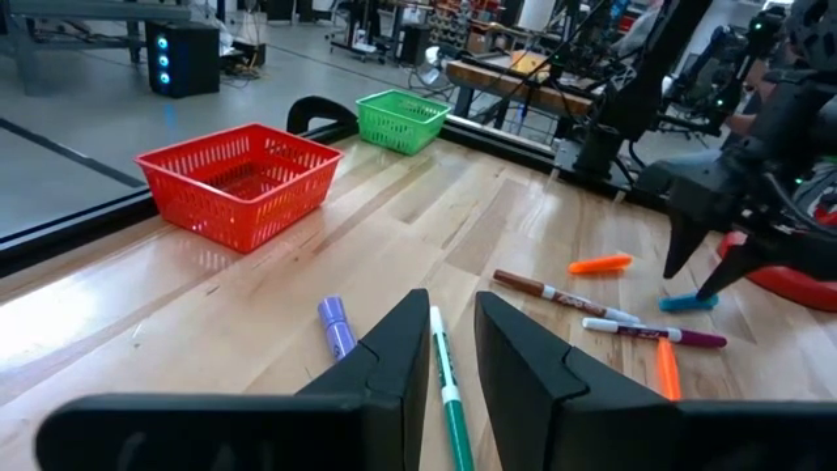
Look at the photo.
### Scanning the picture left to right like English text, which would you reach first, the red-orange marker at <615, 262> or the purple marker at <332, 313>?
the purple marker

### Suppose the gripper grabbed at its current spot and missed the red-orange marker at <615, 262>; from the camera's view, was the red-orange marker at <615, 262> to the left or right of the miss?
right

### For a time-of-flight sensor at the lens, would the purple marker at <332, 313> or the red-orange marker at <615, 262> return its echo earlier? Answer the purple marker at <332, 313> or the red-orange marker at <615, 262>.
the purple marker

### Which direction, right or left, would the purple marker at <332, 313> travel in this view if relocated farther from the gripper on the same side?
left

